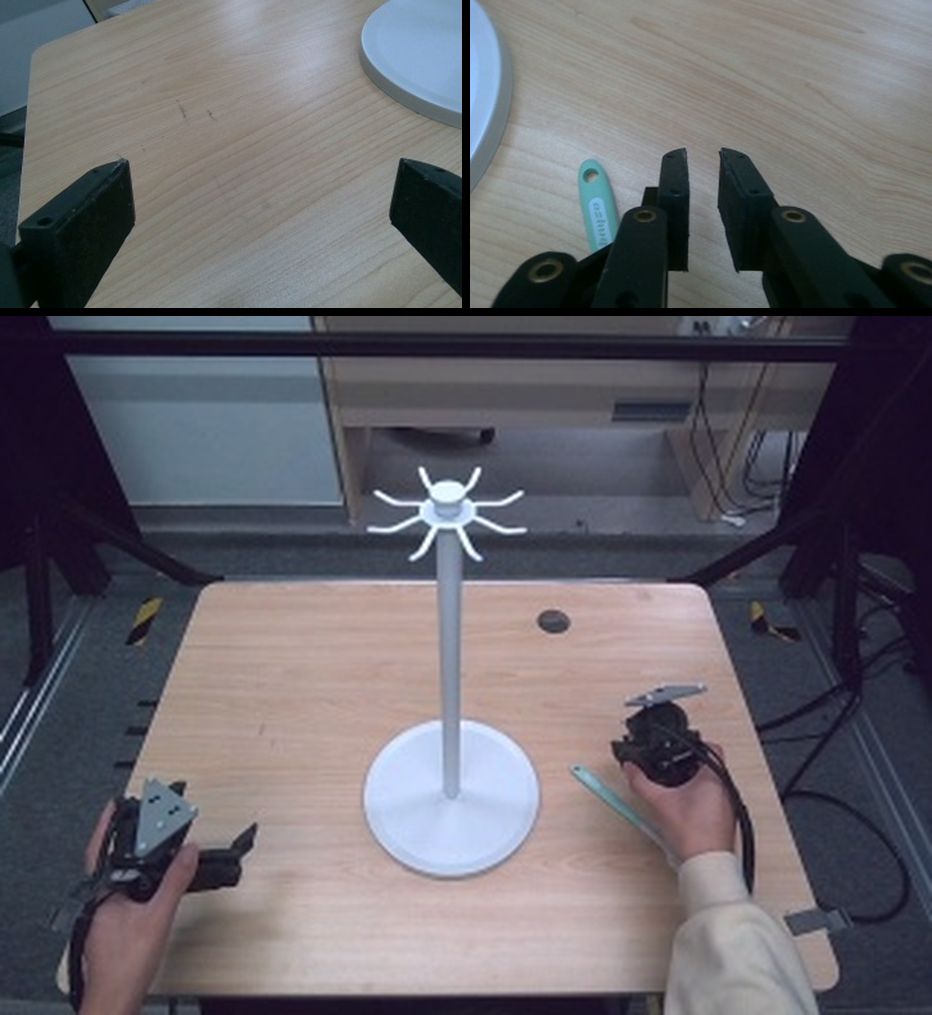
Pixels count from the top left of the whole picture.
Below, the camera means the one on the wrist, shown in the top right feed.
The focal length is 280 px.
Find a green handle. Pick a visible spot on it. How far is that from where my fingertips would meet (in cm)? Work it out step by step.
Where the fingertips would meet: pixel (701, 169), depth ≈ 11.2 cm
Green handle: pixel (597, 206), depth ≈ 13.5 cm
Forward = object depth - fingertip depth = 13.5 - 11.2 = 2.3 cm
Right of the fingertips ≈ -4.9 cm
Down from the fingertips ≈ 1.9 cm
Straight-line distance = √(forward² + right² + down²) = √(2.3² + (-4.9)² + 1.9²) = 5.7 cm
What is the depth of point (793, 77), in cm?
17.2
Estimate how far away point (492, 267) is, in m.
0.13
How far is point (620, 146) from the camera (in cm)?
15.1
